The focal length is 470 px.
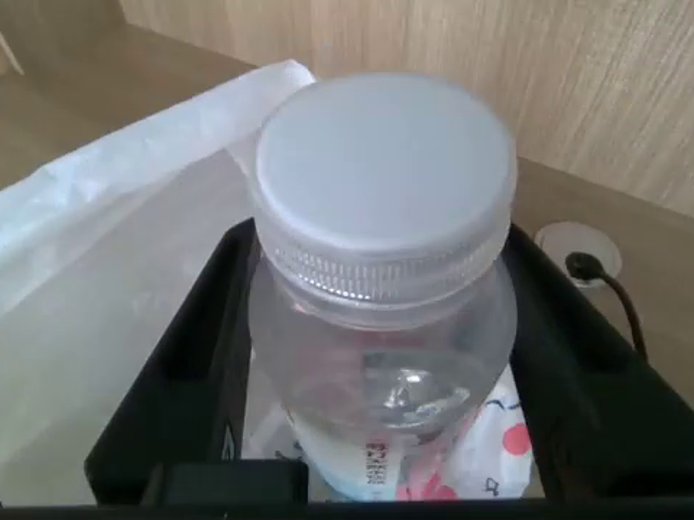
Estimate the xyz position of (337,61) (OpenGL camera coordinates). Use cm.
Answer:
(-0.9, 18.7, -43.9)

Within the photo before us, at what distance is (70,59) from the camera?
506 millimetres

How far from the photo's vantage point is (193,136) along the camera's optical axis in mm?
212

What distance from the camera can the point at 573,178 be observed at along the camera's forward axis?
14.76 inches

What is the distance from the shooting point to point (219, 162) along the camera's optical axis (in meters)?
0.226

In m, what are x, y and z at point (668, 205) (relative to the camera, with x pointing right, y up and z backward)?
(0.235, 0.040, -0.350)

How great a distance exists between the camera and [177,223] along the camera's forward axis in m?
0.224

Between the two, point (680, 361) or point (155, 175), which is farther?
point (680, 361)

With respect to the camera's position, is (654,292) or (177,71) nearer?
(654,292)

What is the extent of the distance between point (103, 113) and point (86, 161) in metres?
0.297

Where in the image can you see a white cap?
(385,184)

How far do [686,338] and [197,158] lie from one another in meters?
0.304

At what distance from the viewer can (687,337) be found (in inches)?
11.61

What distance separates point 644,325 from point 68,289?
0.325 meters

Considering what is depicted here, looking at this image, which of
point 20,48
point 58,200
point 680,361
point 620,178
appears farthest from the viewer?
point 20,48

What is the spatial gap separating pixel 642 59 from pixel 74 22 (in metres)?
0.538

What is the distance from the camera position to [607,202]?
1.175 ft

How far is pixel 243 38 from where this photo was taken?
48.6cm
